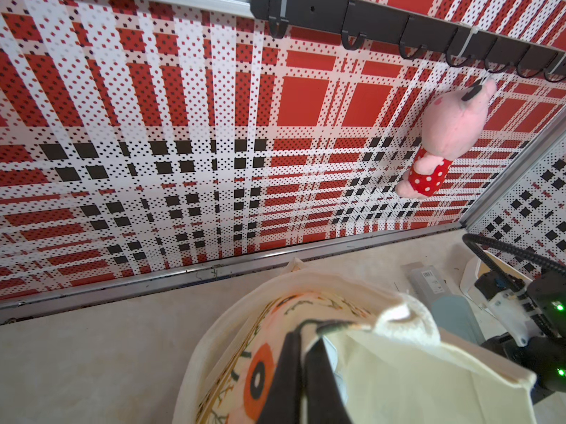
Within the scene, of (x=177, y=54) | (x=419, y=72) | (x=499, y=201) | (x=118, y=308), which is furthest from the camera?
(x=499, y=201)

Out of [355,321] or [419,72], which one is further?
[419,72]

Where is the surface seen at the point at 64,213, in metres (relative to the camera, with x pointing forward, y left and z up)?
(0.373, 0.316, -0.002)

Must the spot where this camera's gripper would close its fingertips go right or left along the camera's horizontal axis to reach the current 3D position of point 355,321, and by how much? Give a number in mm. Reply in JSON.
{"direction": "right", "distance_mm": 21}

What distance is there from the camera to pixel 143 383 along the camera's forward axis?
39.1cm

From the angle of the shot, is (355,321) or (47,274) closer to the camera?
(355,321)

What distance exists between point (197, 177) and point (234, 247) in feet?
0.708

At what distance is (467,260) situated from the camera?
654 millimetres

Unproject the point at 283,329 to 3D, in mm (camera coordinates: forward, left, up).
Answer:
(95, -1, -44)

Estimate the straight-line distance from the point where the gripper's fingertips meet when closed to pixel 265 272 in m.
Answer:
0.456

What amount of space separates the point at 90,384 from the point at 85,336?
0.074 metres

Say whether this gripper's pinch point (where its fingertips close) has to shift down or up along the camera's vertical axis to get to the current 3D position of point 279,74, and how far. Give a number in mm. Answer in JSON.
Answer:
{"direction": "up", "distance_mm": 218}

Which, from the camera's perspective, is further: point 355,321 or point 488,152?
point 488,152

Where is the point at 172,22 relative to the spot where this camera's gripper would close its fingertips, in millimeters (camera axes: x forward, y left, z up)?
(149, 117, 227)

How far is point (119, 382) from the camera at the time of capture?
1.271ft

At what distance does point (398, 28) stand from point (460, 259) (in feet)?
2.074

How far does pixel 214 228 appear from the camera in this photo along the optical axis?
19.83 inches

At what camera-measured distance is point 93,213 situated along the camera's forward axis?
0.388 meters

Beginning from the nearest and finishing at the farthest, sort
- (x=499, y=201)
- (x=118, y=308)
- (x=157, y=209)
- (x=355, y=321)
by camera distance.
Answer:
(x=355, y=321), (x=157, y=209), (x=118, y=308), (x=499, y=201)

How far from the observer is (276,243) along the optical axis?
0.614 meters

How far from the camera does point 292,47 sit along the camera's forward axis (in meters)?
0.290

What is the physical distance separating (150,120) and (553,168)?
0.915 meters

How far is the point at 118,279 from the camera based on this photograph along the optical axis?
1.672 feet

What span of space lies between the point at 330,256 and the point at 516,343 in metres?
0.357

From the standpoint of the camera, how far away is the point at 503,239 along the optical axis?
2.270 feet

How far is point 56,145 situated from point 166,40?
0.589ft

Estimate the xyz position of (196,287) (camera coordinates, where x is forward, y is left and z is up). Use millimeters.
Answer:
(497, 171, -143)
